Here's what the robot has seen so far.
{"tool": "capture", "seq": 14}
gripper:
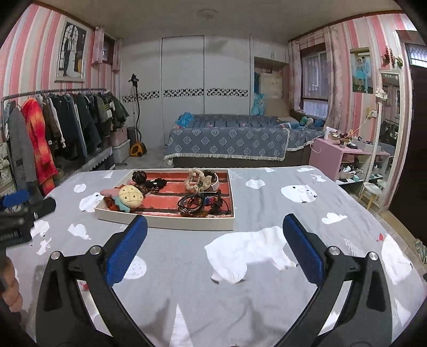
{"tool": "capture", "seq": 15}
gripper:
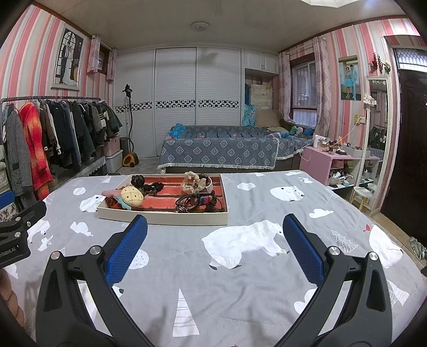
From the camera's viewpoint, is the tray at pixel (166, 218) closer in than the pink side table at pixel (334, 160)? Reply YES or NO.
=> YES.
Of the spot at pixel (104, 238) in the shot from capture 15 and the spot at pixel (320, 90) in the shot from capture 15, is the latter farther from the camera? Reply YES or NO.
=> YES.
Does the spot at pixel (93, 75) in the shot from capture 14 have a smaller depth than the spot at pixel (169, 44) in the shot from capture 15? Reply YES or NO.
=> YES.
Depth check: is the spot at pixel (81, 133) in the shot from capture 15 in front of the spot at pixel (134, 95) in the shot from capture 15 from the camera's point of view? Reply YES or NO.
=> YES.
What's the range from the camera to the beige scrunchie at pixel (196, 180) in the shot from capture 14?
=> Approximately 47.9 cm.
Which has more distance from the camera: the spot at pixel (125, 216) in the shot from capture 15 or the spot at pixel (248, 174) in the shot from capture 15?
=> The spot at pixel (248, 174) in the shot from capture 15.
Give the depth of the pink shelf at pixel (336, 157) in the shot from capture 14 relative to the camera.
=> Approximately 137.2 cm.
